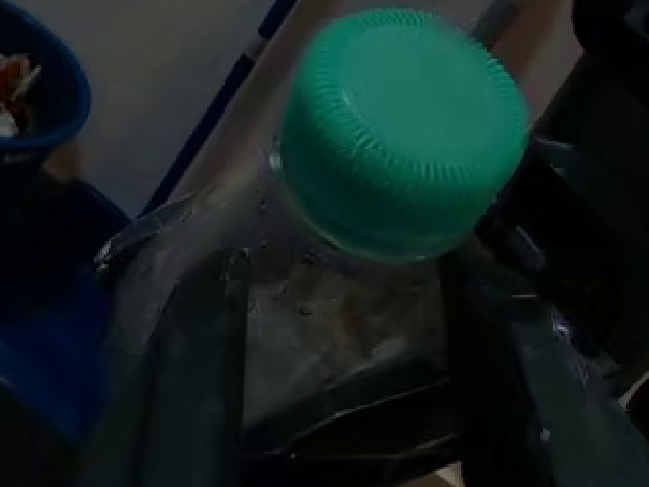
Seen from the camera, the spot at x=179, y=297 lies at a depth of 9.1 cm.
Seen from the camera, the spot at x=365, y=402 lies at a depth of 13.2 cm.
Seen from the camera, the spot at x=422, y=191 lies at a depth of 8.8 cm.
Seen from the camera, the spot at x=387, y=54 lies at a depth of 9.6 cm.
